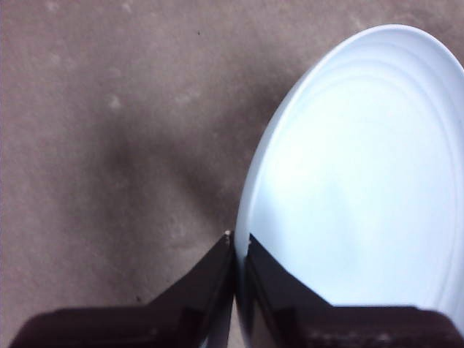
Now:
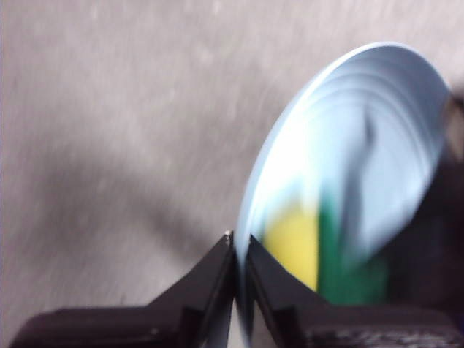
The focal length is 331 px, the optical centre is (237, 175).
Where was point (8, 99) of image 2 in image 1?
[196, 45]
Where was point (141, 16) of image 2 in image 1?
out of view
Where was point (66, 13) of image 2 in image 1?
out of view
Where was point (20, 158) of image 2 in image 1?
[205, 96]
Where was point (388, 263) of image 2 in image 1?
out of view
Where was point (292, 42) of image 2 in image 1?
[449, 15]
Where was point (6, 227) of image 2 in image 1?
[195, 150]
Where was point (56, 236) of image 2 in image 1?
[231, 164]
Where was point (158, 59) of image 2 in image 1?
[318, 21]
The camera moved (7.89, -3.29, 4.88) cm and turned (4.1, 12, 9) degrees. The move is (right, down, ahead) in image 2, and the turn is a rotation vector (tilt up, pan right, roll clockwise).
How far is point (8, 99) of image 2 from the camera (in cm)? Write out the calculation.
In image 1: (196, 45)
Lens distortion: small
With the camera's turn undone = (196, 45) rotated by (-4.1, -12, -9) degrees = (106, 79)
Shift in x = 106 − 8 = 98 px
Pixels from centre = 106 − 237 = -131 px
Depth = (focal length × move right − pixels from centre × move ahead) / shift = (331 × 7.89 − (-131) × 4.88) / 98 = (2611.59 − (-639.28)) / 98 = 3250.87 / 98 = 33.2 cm
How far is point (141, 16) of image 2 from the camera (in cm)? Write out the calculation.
In image 1: out of view, so can't triangulate
Depth ≈ 42.7 cm
